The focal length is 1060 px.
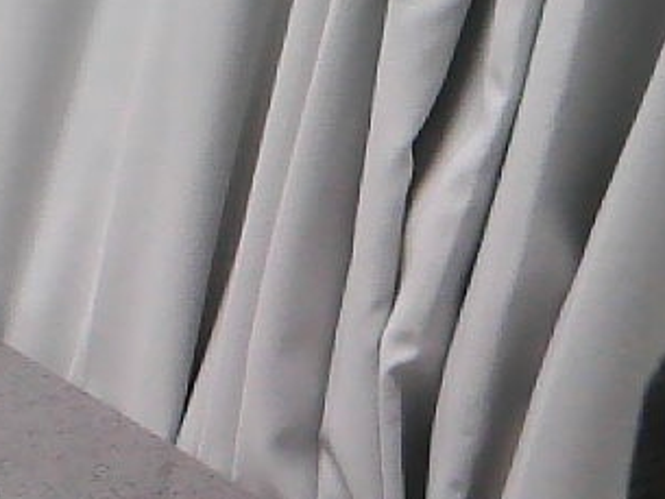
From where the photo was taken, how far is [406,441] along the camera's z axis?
64.2 cm

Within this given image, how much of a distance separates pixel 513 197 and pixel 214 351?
25.2cm

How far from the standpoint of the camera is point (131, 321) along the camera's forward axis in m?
0.762

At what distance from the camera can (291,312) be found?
677mm

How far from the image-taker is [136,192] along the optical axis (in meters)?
0.750

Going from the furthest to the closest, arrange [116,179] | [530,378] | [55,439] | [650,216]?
[116,179]
[55,439]
[530,378]
[650,216]

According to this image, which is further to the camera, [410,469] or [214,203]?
[214,203]

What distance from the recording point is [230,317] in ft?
2.343

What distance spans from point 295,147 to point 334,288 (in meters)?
0.095

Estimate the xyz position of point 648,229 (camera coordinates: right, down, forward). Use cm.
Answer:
(16.3, -1.1, 56.2)

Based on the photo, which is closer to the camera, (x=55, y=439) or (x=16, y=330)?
(x=55, y=439)

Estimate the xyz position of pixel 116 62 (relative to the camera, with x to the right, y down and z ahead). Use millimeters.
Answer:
(-162, -140, 787)

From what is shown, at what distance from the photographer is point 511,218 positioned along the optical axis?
58.5 cm

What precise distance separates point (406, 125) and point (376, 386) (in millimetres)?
156

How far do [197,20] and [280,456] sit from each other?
29.2 centimetres

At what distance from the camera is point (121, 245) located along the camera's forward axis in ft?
2.506

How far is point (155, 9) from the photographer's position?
728 mm
